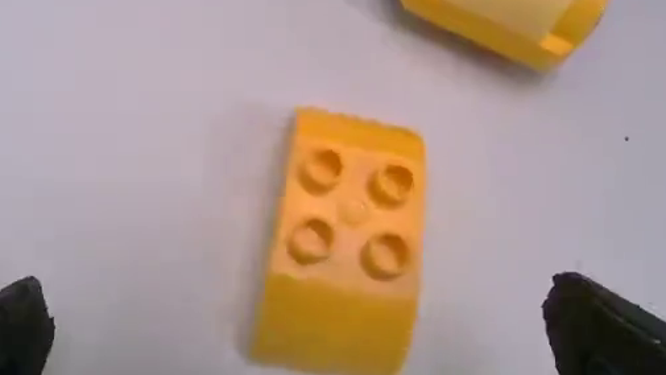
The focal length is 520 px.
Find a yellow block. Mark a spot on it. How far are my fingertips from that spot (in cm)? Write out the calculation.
Where the fingertips would meet: pixel (300, 304), depth ~ 9.5 cm
Yellow block: pixel (336, 306), depth ~ 10.6 cm
Forward = object depth - fingertip depth = 10.6 - 9.5 = 1.1 cm
Right of the fingertips ~ 0.8 cm
Down from the fingertips ~ 0.5 cm
Total distance = sqrt(forward**2 + right**2 + down**2) = sqrt(1.1**2 + 0.8**2 + 0.5**2) = 1.4 cm
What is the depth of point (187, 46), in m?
0.151
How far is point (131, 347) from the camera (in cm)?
11.4
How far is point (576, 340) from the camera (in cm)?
8.5
